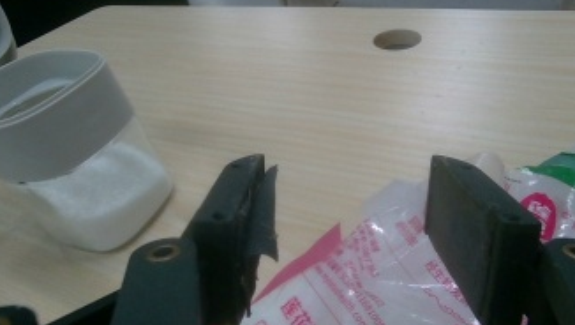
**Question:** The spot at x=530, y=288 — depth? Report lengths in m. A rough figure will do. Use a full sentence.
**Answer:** In this image, the depth of the spot at x=530, y=288 is roughly 0.07 m.

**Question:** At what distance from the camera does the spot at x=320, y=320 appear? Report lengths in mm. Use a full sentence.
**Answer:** From where the picture was taken, the spot at x=320, y=320 is about 137 mm away.

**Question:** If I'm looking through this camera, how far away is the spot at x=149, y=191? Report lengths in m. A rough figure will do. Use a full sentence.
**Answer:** Along the camera's viewing axis, the spot at x=149, y=191 is 0.26 m out.

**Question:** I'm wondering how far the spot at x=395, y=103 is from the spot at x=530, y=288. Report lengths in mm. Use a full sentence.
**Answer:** The distance from the spot at x=530, y=288 to the spot at x=395, y=103 is 260 mm.

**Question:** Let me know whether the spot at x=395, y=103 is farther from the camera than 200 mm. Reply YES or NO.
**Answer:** YES.

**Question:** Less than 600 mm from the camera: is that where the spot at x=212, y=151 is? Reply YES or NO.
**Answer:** YES.

